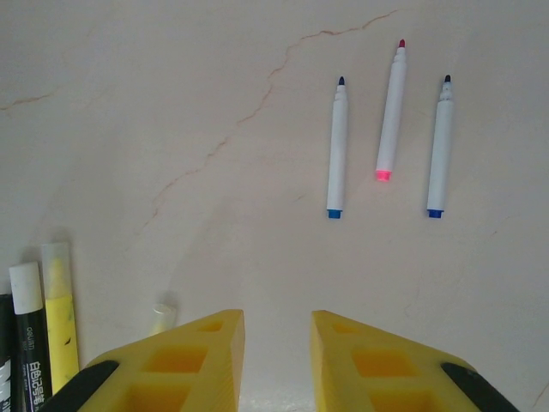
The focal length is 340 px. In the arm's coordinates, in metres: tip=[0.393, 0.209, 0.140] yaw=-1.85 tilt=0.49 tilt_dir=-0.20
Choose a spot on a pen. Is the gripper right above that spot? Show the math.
Pen: at (340, 113)
Where the gripper would land: (285, 262)
Error right in the picture ~ 0.034 m
Error up in the picture ~ 0.094 m
Picture right, in the arm's axes = (cos(yaw), sin(yaw)) = (cos(-1.85), sin(-1.85)) = (-0.276, -0.961)
Picture up, in the arm's axes = (-sin(yaw), cos(yaw)) = (0.961, -0.276)
Move = error right * picture right + error up * picture up = 0.034 * (-0.276, -0.961) + 0.094 * (0.961, -0.276) = (0.081, -0.059) m
Target = tip + move = (0.393, 0.209) + (0.081, -0.059) = (0.474, 0.150) m
Length of the move = sqrt(0.081**2 + (-0.059)**2) = 0.100 m
Lined up (within 0.02 m)? 0.100 >= 0.02, so no
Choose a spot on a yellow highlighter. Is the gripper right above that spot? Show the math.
Yellow highlighter: at (56, 263)
Where the gripper would land: (285, 262)
Error right in the picture ~ -0.148 m
Error up in the picture ~ -0.002 m
Picture right, in the arm's axes = (cos(yaw), sin(yaw)) = (cos(-1.85), sin(-1.85)) = (-0.276, -0.961)
Picture up, in the arm's axes = (-sin(yaw), cos(yaw)) = (0.961, -0.276)
Move = error right * picture right + error up * picture up = -0.148 * (-0.276, -0.961) + (-0.002) * (0.961, -0.276) = (0.039, 0.143) m
Target = tip + move = (0.393, 0.209) + (0.039, 0.143) = (0.432, 0.352) m
Length of the move = sqrt(0.039**2 + 0.143**2) = 0.148 m
Lined up (within 0.02 m)? 0.148 >= 0.02, so no
